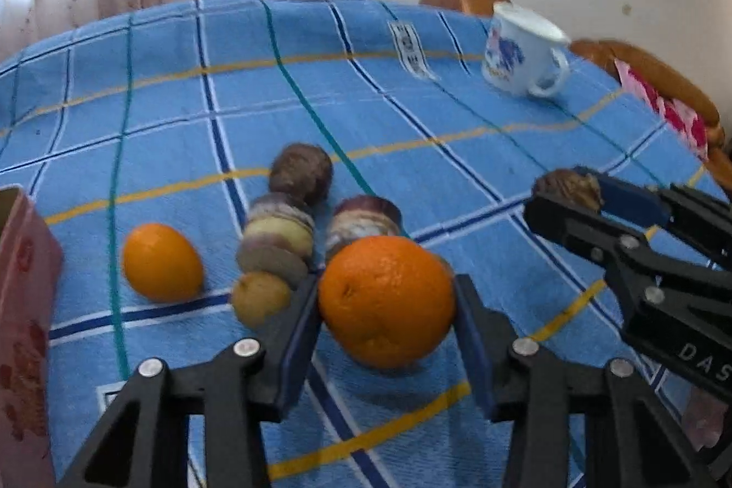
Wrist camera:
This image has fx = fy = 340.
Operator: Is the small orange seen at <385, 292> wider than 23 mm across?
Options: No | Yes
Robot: Yes
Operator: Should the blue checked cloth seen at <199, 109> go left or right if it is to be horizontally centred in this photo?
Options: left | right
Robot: right
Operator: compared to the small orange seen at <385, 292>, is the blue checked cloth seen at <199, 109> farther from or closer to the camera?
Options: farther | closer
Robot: farther
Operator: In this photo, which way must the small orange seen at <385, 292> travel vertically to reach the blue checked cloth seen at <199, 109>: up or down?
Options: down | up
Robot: up
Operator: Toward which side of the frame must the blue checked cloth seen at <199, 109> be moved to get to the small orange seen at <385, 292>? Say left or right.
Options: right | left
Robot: right
